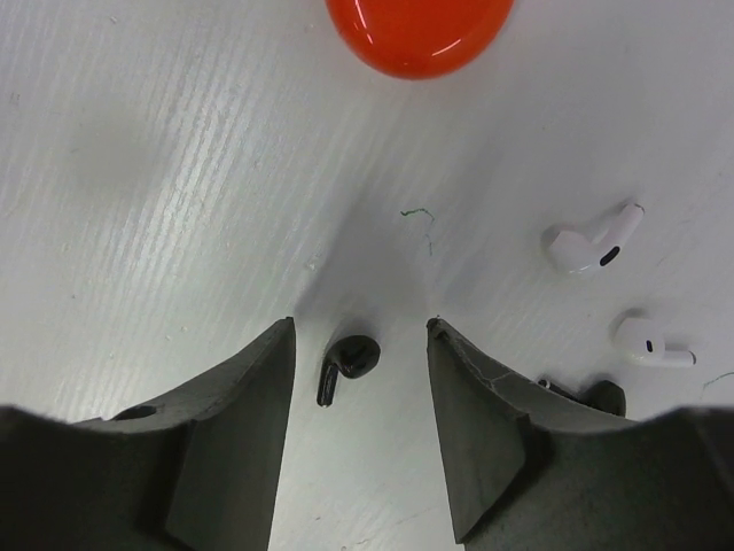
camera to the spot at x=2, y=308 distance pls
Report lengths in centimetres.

Roughly 15 centimetres

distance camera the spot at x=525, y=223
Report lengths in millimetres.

Roughly 146 millimetres

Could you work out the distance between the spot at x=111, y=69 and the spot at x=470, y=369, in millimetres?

Roughly 128 millimetres

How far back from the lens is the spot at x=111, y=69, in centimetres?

Roughly 13 centimetres

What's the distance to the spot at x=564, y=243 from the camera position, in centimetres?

Roughly 14 centimetres

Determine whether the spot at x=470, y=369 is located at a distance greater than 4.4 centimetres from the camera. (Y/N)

Y

